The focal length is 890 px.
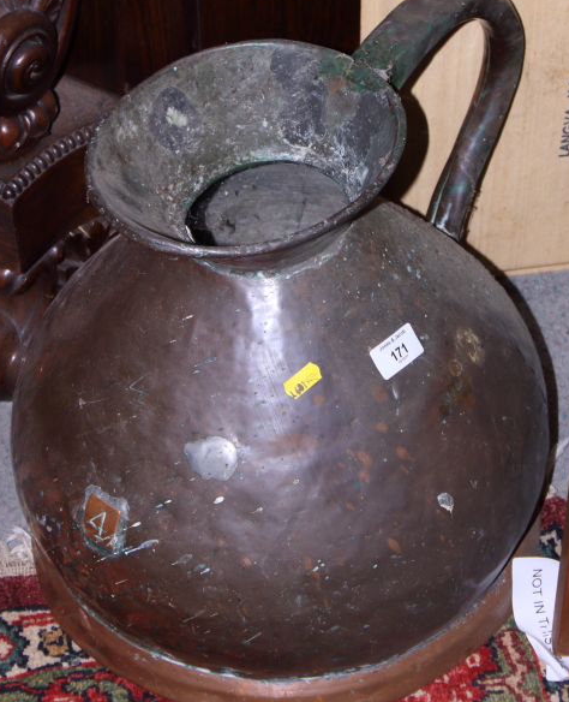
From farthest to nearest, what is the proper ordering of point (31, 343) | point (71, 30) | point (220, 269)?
point (71, 30) > point (31, 343) > point (220, 269)

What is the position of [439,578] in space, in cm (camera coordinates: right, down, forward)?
(16, 24, 93)

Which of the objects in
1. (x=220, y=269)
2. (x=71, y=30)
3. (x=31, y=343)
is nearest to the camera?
(x=220, y=269)

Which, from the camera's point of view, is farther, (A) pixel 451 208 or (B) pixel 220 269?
(A) pixel 451 208

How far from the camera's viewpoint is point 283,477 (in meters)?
0.85

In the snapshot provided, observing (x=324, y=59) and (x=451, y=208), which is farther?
(x=451, y=208)

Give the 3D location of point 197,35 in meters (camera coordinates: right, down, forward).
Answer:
(-0.13, -0.47, 1.33)

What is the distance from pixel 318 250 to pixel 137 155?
0.69 feet

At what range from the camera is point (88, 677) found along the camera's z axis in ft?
3.91

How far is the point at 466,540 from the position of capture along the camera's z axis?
93cm

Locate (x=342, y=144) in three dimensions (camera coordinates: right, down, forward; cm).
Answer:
(6, -22, 93)

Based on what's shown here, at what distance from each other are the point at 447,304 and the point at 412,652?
45 centimetres

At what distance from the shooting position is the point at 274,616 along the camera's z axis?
0.90 m

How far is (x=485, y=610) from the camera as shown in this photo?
115 centimetres

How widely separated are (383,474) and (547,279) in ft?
3.25

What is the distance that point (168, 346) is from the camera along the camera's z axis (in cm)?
86

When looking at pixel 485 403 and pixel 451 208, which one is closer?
pixel 485 403

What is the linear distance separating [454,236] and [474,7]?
274 millimetres

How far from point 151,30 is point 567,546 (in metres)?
0.92

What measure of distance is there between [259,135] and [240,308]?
235mm

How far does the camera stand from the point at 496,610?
1.17 metres

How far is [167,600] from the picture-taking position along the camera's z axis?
3.00ft

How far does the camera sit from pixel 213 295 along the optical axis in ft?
2.78
